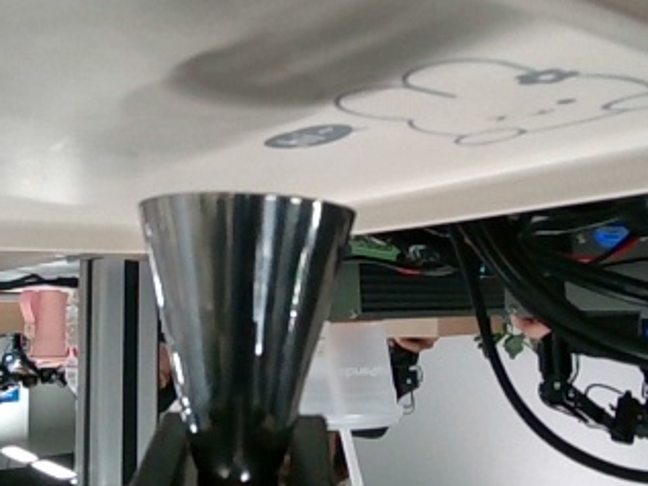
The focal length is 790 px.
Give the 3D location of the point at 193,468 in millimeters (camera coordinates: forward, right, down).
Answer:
(147, -24, 41)

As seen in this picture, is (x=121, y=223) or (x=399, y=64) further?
(x=121, y=223)

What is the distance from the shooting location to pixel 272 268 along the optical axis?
13.4cm

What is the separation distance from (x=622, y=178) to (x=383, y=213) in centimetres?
9.3

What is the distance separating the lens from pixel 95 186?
25.6 cm

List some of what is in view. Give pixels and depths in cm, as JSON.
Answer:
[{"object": "shiny metal cup", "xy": [244, 305], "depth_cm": 13.4}]

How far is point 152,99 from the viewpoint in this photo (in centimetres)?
15.1

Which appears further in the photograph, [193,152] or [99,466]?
[99,466]

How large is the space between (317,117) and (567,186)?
0.289 ft

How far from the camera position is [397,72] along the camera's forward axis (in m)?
0.140

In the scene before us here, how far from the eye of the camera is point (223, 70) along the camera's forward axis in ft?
0.440

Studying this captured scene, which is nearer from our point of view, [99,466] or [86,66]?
[86,66]

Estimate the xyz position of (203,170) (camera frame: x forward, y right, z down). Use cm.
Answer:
(23.2, -3.6, -2.2)

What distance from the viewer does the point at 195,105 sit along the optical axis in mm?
158

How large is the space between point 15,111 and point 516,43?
97 mm

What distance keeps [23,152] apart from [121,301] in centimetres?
30.8

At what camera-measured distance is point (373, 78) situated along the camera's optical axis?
0.467 feet

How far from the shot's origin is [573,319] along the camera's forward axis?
0.994ft
